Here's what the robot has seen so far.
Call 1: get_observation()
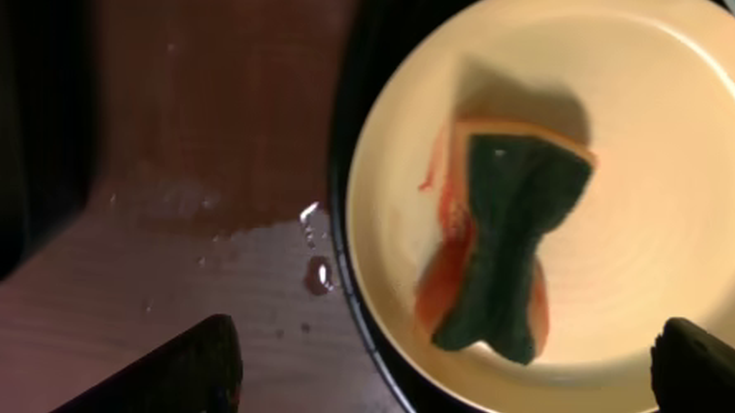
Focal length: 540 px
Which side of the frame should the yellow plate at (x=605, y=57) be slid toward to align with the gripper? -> left
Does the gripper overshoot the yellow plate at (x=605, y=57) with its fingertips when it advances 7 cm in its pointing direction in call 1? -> no
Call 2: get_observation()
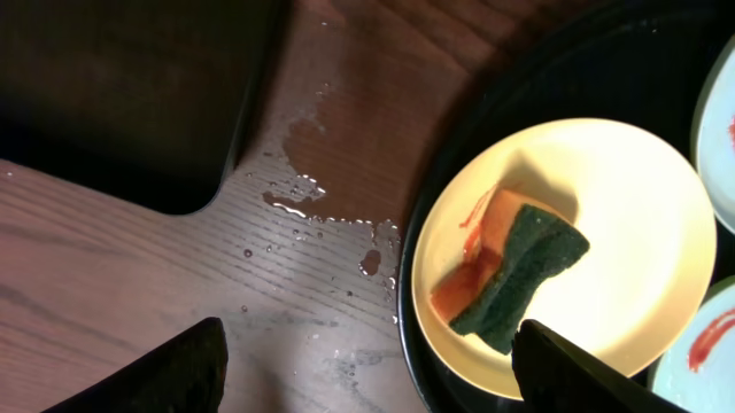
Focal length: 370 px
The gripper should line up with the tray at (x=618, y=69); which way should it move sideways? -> right
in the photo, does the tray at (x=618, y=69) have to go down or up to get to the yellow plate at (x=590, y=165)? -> down
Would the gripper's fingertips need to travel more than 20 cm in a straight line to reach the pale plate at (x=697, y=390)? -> yes
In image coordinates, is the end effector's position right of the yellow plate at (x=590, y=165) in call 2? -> no
